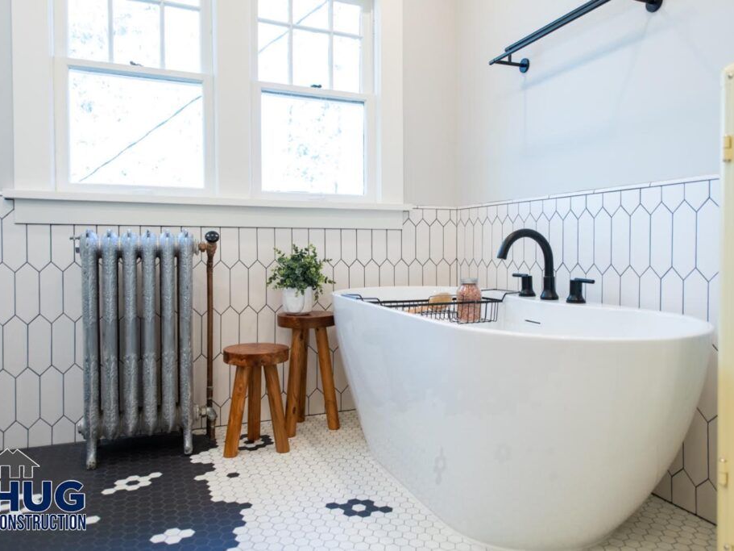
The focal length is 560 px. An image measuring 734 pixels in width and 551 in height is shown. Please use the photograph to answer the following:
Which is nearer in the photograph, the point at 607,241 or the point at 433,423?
the point at 433,423

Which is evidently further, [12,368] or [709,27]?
[12,368]

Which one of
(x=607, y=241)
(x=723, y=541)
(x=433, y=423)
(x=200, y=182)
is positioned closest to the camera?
(x=723, y=541)

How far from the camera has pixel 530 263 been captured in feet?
7.72

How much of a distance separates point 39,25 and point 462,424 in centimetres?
217

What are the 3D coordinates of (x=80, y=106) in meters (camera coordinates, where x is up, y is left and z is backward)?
(0.70, 1.18, -2.34)

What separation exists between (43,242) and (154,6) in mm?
1108

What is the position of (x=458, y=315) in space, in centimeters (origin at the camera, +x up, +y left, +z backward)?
(-16, -37, -222)

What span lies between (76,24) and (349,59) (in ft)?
3.97

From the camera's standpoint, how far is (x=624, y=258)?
1.89m

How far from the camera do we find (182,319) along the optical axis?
2118 mm

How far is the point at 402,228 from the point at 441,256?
0.27m

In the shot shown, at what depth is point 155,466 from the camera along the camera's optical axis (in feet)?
6.60

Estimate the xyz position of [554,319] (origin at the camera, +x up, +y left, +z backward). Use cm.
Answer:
(-15, -65, -192)

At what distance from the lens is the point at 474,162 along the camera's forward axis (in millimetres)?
2770

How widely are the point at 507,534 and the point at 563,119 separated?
1515 millimetres

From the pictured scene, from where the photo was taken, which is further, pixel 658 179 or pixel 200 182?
pixel 200 182

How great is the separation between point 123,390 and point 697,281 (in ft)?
6.41

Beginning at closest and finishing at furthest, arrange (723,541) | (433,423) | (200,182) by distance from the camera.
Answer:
(723,541) → (433,423) → (200,182)

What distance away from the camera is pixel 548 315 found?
6.40 ft

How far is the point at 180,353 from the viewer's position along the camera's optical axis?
6.99 feet

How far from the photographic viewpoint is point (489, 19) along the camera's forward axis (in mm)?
2619

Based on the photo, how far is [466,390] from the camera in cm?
136
